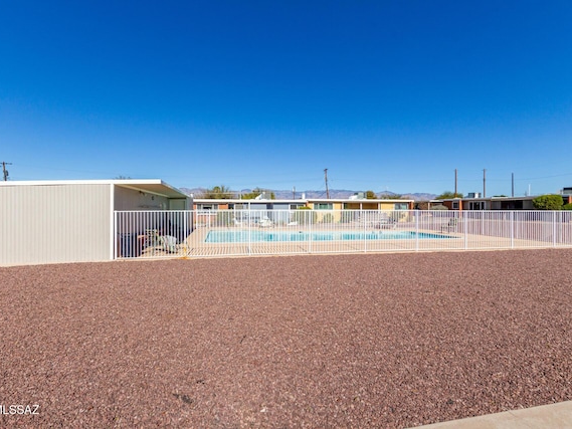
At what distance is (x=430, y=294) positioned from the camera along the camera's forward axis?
5513 millimetres

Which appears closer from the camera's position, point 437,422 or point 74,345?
point 437,422

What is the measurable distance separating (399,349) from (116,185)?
9802 mm

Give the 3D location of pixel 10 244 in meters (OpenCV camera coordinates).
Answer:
(-7.99, 0.88, 8.39)

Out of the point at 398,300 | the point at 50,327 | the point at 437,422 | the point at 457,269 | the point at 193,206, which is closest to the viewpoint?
the point at 437,422

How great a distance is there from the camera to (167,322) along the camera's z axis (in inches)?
160

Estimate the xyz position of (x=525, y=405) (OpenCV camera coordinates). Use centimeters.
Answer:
(183, 146, 237)

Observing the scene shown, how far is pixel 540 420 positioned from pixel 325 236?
39.4 feet

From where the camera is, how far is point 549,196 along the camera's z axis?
85.9 feet

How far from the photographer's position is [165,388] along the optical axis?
2.53 meters

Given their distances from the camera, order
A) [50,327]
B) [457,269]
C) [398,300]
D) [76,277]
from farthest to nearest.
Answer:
[457,269]
[76,277]
[398,300]
[50,327]

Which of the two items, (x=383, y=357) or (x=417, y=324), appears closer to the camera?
(x=383, y=357)

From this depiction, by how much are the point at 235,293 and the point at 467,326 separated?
11.9ft

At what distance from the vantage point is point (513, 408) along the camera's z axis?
2.33m

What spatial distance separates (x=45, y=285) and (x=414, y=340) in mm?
6830

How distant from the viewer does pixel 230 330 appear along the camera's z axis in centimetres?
380

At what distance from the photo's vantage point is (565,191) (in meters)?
32.2

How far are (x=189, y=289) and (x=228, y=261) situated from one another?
328 centimetres

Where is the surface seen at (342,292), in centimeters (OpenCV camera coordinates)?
(104, 146, 563)

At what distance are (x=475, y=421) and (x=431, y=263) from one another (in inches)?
286

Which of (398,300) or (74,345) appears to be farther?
(398,300)

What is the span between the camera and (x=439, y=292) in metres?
5.65

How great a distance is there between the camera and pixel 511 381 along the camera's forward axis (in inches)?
107
